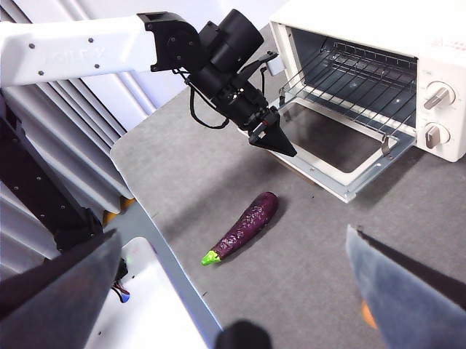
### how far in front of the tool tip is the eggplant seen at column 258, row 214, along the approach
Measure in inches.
14.8 inches

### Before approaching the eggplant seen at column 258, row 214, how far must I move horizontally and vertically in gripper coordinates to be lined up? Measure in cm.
right 3.4 centimeters, down 19.4 centimeters

